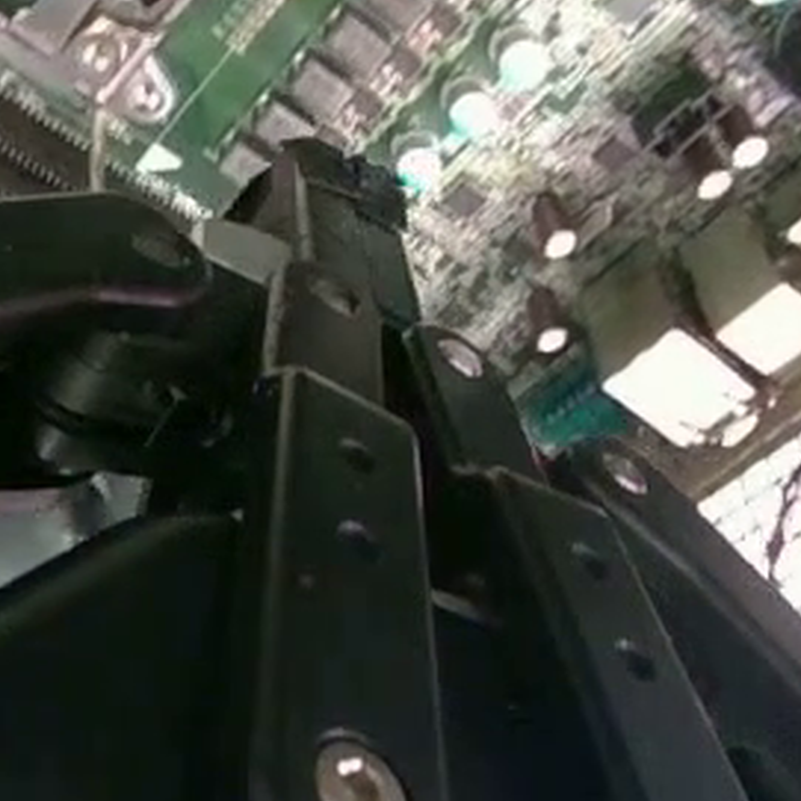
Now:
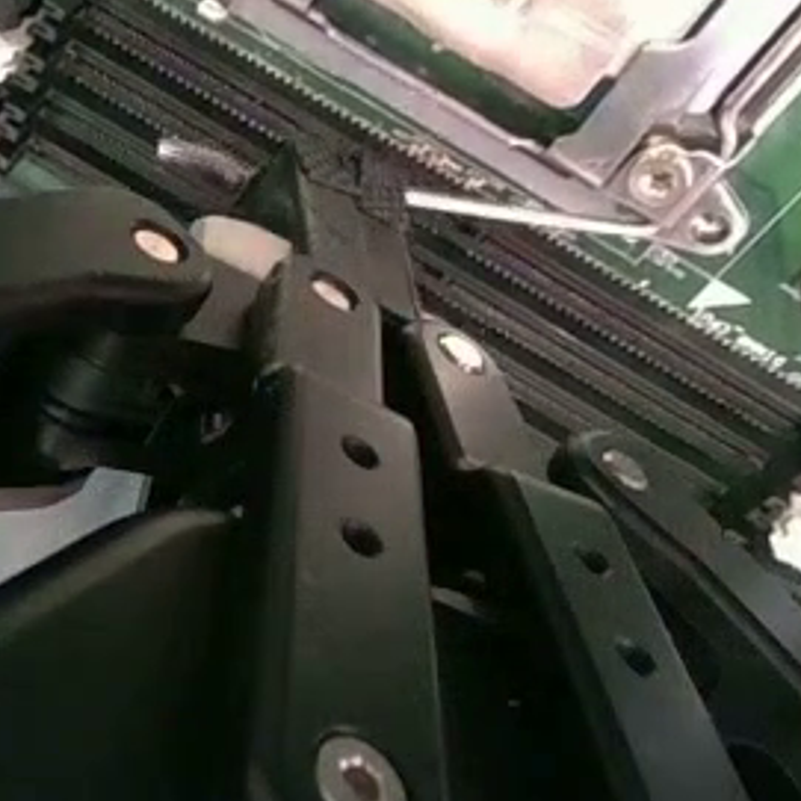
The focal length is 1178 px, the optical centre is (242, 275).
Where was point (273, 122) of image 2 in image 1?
out of view
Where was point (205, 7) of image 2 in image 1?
out of view
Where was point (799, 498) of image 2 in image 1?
hidden
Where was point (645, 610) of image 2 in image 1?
on the gripper
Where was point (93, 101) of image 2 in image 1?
out of view
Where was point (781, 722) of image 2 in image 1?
on the gripper
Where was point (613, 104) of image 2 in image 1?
out of view
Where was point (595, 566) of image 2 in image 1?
on the gripper
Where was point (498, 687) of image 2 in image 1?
on the gripper
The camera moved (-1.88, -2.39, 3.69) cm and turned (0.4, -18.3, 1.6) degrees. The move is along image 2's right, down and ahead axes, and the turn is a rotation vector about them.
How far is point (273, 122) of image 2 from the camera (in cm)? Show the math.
In image 1: out of view, so can't triangulate
Estimated depth ≈ 18.3 cm
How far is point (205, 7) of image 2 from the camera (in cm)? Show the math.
In image 1: out of view, so can't triangulate
Estimated depth ≈ 17.2 cm
